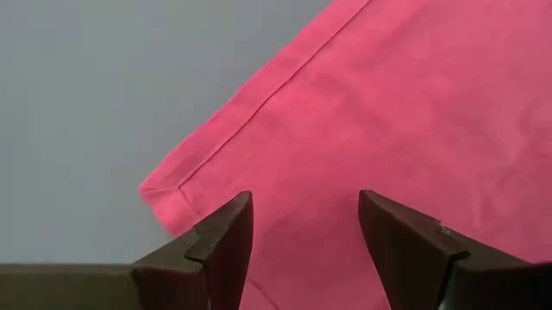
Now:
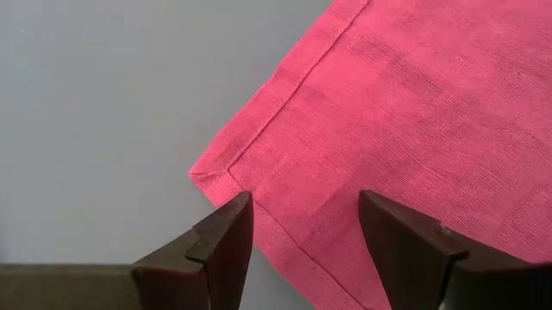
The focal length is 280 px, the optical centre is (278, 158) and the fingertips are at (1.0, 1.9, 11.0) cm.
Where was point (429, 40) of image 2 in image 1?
[382, 83]
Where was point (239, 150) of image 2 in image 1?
[191, 169]
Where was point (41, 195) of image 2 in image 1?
out of view
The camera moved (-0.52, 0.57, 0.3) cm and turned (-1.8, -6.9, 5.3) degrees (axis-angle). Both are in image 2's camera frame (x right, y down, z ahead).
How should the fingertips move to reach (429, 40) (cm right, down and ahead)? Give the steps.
In image 1: (382, 83)
Lens distortion: small, but there's too little parallax to triangulate reliably
Depth by eye ≈ 12.0 cm
Right of the camera = (x − centre x) × depth / focal length = (429 − 278) × 12.0 / 280 = 6.5 cm
Down from the camera = (y − centre y) × depth / focal length = (40 − 158) × 12.0 / 280 = -5.1 cm
From the fingertips = (right, down, depth) − fingertips = (6.5, -5.1, 12.0) − (1.0, 1.9, 11.0) = (5.5, -7.0, 1.0) cm
Between the fingers? no
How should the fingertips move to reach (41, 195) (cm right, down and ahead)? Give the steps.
In image 1: out of view, so can't triangulate
Depth by eye ≈ 15.6 cm
Right of the camera ≈ -13.4 cm
Down from the camera ≈ 2.1 cm
From the fingertips = (right, down, depth) − fingertips = (-13.4, 2.1, 15.6) − (1.0, 1.9, 11.0) = (-14.4, 0.2, 4.6) cm
Between the fingers? no
